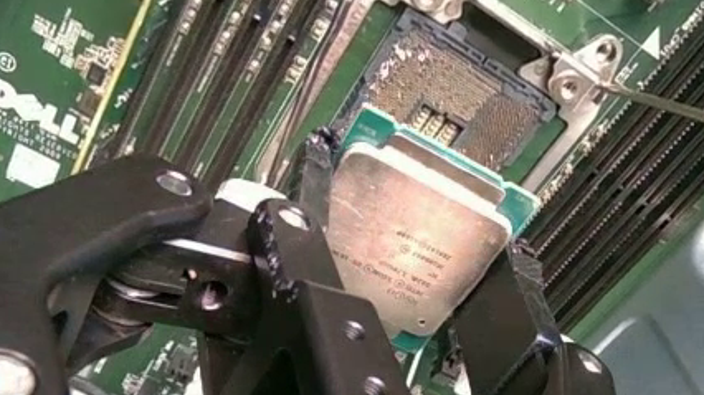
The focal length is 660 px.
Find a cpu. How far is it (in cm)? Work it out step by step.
Location: (415, 243)
Edges: (338, 165), (476, 280)
Span in pixels = √((476 − 338)² + (280 − 165)²) = 180 px
Real span ≈ 4.0 cm
Depth = focal length × real span / span in pixels = 660 × 4.0 / 180 = 14.7 cm
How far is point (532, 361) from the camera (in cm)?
12.3
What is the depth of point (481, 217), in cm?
14.0
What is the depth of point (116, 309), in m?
0.102
